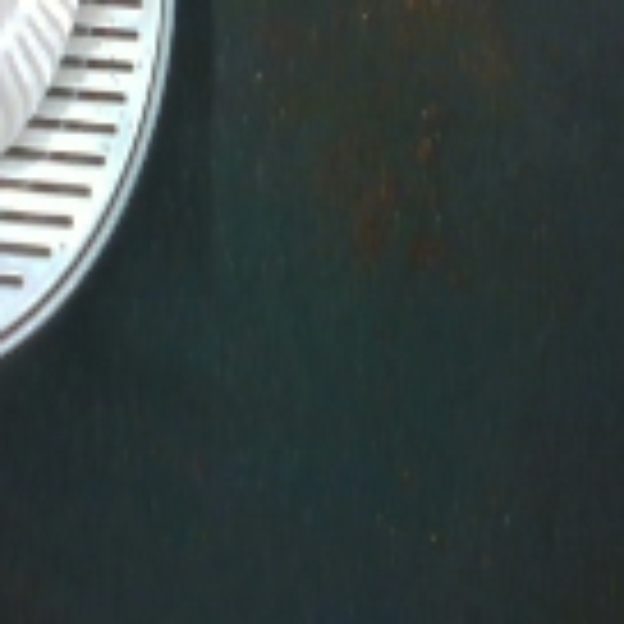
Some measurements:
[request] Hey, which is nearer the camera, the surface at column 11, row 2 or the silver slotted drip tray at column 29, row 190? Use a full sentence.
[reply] Looking at the surface at column 11, row 2 and the silver slotted drip tray at column 29, row 190, what sits nearer the lens is the surface at column 11, row 2.
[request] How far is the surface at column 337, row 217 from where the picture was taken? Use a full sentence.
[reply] Measured from the camera, the surface at column 337, row 217 is 0.321 m away.
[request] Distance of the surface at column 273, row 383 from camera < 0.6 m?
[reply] Yes.
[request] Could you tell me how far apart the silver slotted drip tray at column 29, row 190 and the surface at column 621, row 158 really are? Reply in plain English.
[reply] Straight-line distance, the silver slotted drip tray at column 29, row 190 to the surface at column 621, row 158: 0.165 m.
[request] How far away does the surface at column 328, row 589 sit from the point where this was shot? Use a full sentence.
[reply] From the lens, the surface at column 328, row 589 is about 0.319 m away.
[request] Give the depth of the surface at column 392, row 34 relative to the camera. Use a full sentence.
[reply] In camera coordinates, the surface at column 392, row 34 has a depth of 0.322 m.
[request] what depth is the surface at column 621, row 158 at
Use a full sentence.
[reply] Along the camera's viewing axis, the surface at column 621, row 158 is 0.323 m out.
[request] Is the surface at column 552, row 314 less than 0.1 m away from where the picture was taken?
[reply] No.
